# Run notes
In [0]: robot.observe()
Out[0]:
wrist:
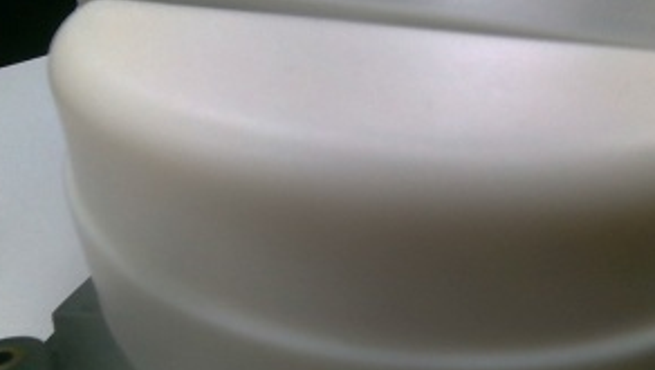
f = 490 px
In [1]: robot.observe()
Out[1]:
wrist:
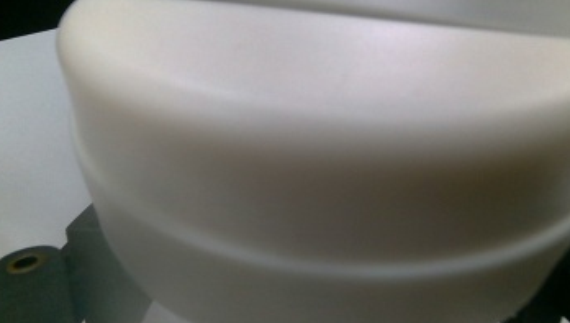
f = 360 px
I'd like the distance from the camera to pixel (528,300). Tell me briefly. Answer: From the lens, pixel (528,300) is about 8 centimetres away.
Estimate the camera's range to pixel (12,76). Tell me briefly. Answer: From the viewpoint of this photo, pixel (12,76) is 27 centimetres away.
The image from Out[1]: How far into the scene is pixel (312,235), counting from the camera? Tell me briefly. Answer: The camera sees pixel (312,235) at a depth of 6 centimetres.
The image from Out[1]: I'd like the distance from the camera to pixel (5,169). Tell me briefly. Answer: Pixel (5,169) has a depth from the camera of 19 centimetres.
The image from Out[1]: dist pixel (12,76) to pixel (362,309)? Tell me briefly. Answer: The vector from pixel (12,76) to pixel (362,309) has a length of 33 centimetres.
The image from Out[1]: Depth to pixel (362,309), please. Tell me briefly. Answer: In camera coordinates, pixel (362,309) has a depth of 6 centimetres.
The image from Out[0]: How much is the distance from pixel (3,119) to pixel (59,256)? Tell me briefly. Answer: distance from pixel (3,119) to pixel (59,256) is roughly 15 centimetres
